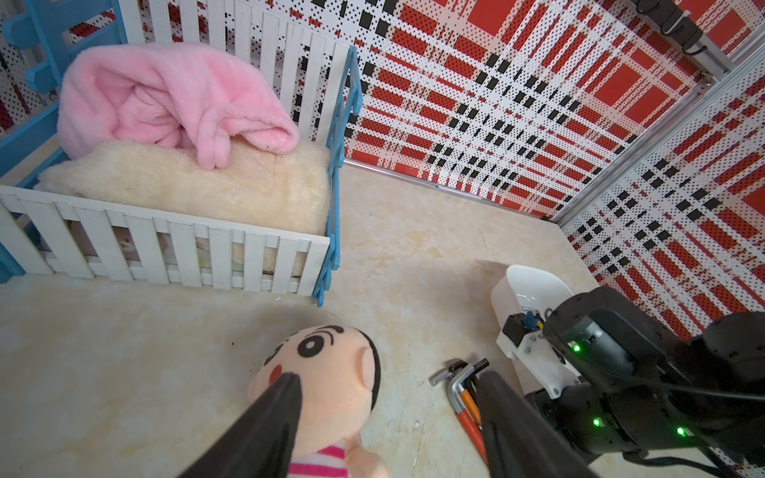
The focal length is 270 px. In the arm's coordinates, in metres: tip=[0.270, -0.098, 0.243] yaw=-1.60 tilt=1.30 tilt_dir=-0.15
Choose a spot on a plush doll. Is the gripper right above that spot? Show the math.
Plush doll: at (328, 354)
Spot straight below the gripper: (305, 461)
Error right in the picture ≈ 0.000 m
Error up in the picture ≈ 0.060 m
Picture right, in the arm's axes = (cos(yaw), sin(yaw)) = (cos(-1.60), sin(-1.60)) = (-0.029, -1.000)
Picture up, in the arm's axes = (-sin(yaw), cos(yaw)) = (1.000, -0.029)
Move = error right × picture right + error up × picture up = 0.000 × (-0.029, -1.000) + 0.060 × (1.000, -0.029) = (0.060, -0.002) m
Target = tip + move = (0.270, -0.098) + (0.060, -0.002) = (0.330, -0.100) m
Length of the move = √(0.060² + (-0.002)²) = 0.060 m
Lined up (within 0.02 m)? 0.060 ≥ 0.02, so no
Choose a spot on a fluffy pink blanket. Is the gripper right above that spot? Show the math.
Fluffy pink blanket: at (179, 95)
Spot straight below the gripper: (305, 461)
Error right in the picture ≈ -0.183 m
Error up in the picture ≈ 0.226 m
Picture right, in the arm's axes = (cos(yaw), sin(yaw)) = (cos(-1.60), sin(-1.60)) = (-0.029, -1.000)
Picture up, in the arm's axes = (-sin(yaw), cos(yaw)) = (1.000, -0.029)
Move = error right × picture right + error up × picture up = -0.183 × (-0.029, -1.000) + 0.226 × (1.000, -0.029) = (0.231, 0.176) m
Target = tip + move = (0.270, -0.098) + (0.231, 0.176) = (0.501, 0.078) m
Length of the move = √(0.231² + 0.176²) = 0.290 m
Lined up (within 0.02 m)? 0.290 ≥ 0.02, so no
